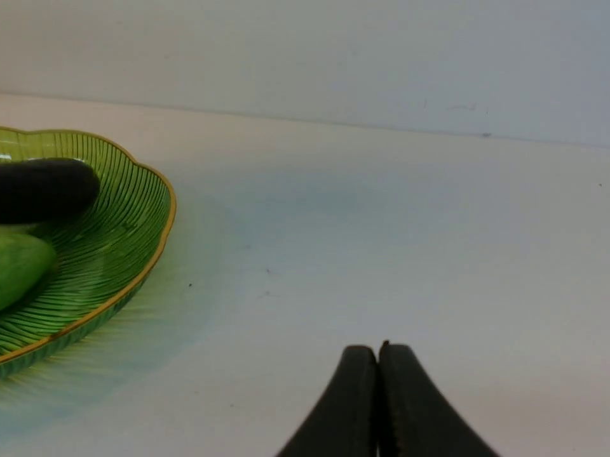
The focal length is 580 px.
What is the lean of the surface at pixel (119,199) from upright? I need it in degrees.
46 deg
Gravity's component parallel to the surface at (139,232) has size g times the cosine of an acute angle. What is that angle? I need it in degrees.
50 deg
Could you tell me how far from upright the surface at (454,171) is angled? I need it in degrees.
90 deg
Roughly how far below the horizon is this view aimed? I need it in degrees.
35 deg
